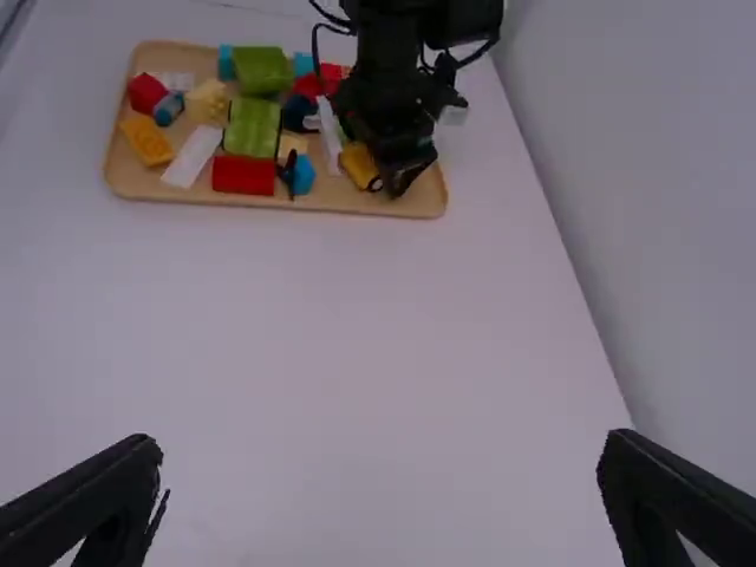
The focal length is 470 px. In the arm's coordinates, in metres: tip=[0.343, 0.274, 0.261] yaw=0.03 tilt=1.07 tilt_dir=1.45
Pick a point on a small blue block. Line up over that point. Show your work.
Small blue block: pixel (302, 170)
Spot straight below the gripper: (281, 563)
Gap right in the image ≈ -0.020 m, ignoring height (the point only appears right of the landing spot because of the viewpoint)
Gap up in the image ≈ 0.360 m
Image right, in the arm's axes = (cos(yaw), sin(yaw)) = (cos(0.03), sin(0.03)) = (1.000, 0.030)
Image up, in the arm's axes = (-sin(yaw), cos(yaw)) = (-0.030, 1.000)
Move = gap right × image right + gap up × image up = -0.020 × (1.000, 0.030) + 0.360 × (-0.030, 1.000) = (-0.031, 0.359) m
New position = tip + move = (0.343, 0.274) + (-0.031, 0.359) = (0.312, 0.633) m
Length of the move = √((-0.031)² + 0.359²) = 0.360 m
Already lined up (within 0.02 m)? 0.360 ≥ 0.02, so no
